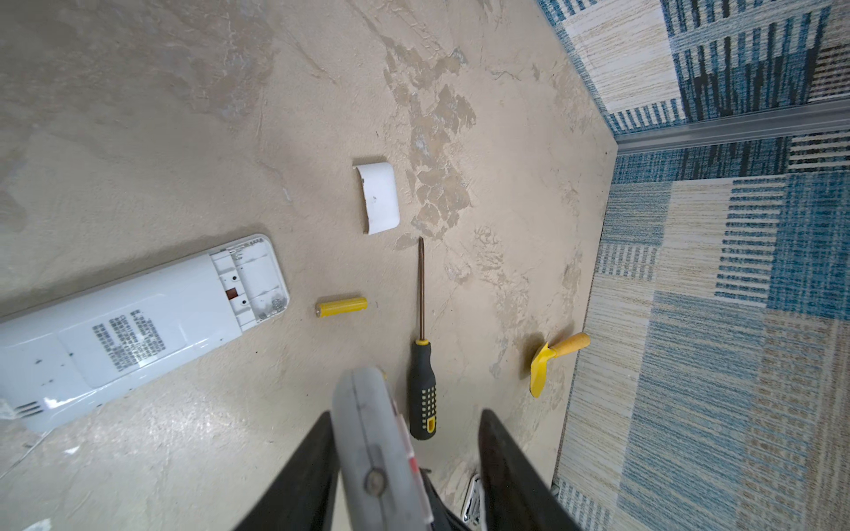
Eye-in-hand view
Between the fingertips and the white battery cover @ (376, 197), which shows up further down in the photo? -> the fingertips
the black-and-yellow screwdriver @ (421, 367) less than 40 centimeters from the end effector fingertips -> yes
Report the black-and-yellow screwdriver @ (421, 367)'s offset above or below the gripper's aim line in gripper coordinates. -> down: 14.0 centimeters
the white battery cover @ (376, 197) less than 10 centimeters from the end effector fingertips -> no
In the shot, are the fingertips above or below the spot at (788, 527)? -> above
